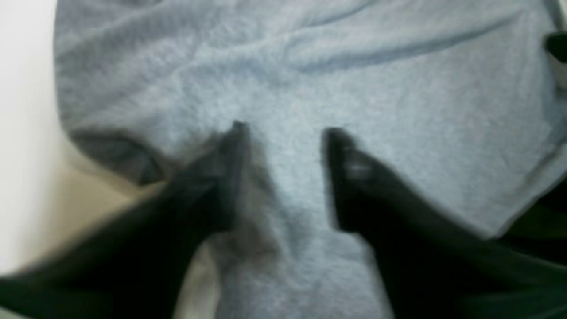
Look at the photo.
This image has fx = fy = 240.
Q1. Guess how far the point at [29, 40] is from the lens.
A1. From the viewpoint of this photo, the point at [29, 40] is 14.2 centimetres away.

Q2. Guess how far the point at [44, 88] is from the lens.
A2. From the viewpoint of this photo, the point at [44, 88] is 14.3 centimetres away.

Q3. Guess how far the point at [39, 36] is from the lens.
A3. From the viewpoint of this photo, the point at [39, 36] is 14.2 centimetres away.

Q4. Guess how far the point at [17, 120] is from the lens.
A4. From the viewpoint of this photo, the point at [17, 120] is 14.3 centimetres away.

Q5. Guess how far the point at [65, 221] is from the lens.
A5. From the viewpoint of this photo, the point at [65, 221] is 15.0 centimetres away.

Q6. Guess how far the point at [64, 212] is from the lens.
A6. From the viewpoint of this photo, the point at [64, 212] is 15.0 centimetres away.

